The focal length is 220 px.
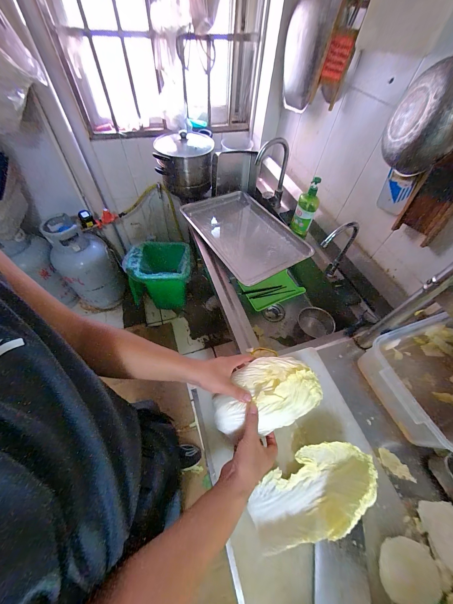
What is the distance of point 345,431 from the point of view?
0.51 metres

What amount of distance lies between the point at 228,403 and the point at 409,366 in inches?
20.93

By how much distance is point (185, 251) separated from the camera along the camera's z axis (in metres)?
1.51

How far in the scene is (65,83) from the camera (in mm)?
1092

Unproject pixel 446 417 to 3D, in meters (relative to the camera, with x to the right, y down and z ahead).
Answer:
(0.534, 0.281, 0.532)

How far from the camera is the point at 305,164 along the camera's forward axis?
112.8cm

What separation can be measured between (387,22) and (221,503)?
4.052 feet

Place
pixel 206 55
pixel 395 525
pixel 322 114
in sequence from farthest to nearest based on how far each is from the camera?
pixel 206 55, pixel 322 114, pixel 395 525

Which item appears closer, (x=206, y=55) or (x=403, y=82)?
(x=403, y=82)

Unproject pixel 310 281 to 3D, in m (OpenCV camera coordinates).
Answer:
(0.405, -0.099, 1.052)

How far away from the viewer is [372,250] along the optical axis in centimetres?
86.3

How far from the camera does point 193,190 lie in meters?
1.19

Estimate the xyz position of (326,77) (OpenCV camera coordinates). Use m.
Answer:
(0.392, -0.883, 0.862)

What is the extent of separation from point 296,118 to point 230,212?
0.51 metres

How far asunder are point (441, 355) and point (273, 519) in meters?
0.62

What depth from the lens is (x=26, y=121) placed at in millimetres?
1091

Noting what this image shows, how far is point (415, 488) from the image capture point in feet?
1.53

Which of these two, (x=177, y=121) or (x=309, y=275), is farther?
(x=177, y=121)

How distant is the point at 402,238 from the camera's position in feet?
2.44

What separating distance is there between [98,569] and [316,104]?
140.1cm

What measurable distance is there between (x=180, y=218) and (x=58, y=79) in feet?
2.95

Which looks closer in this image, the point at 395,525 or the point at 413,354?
the point at 395,525

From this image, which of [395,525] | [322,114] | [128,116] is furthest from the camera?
[128,116]
